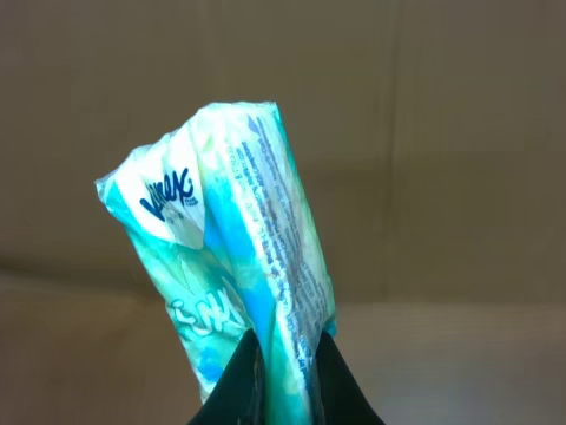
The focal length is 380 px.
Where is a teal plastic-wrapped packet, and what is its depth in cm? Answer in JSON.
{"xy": [204, 195], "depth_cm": 7.7}
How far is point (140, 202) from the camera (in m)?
0.087
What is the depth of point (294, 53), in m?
0.290
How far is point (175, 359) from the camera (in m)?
0.510
